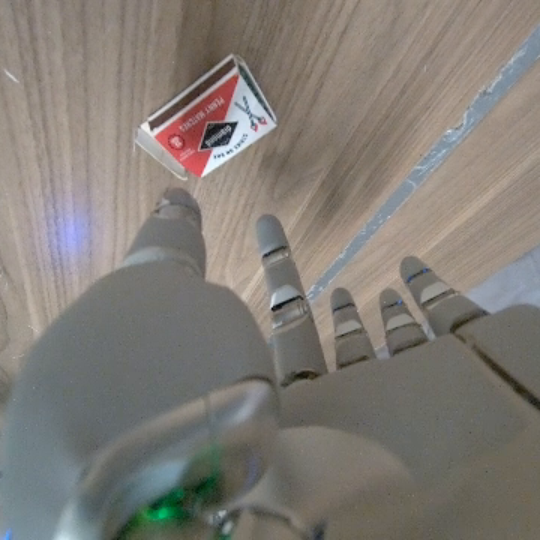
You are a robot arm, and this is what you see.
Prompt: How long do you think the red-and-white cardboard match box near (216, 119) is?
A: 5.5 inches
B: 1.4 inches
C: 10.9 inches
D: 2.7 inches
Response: D: 2.7 inches

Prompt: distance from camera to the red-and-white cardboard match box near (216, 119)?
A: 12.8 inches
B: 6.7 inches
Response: B: 6.7 inches

